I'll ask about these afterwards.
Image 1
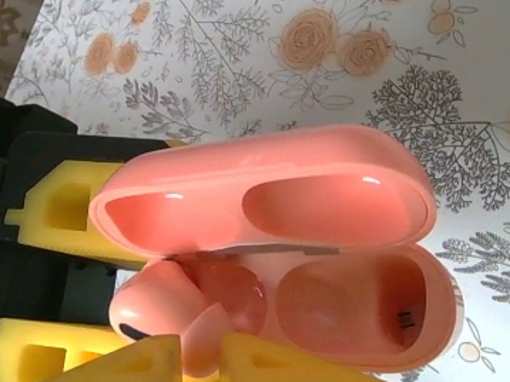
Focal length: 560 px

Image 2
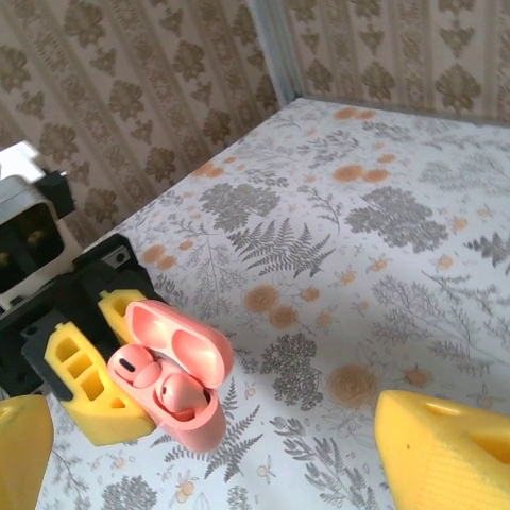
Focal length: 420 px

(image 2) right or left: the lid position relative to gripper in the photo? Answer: left
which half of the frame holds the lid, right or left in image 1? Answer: right
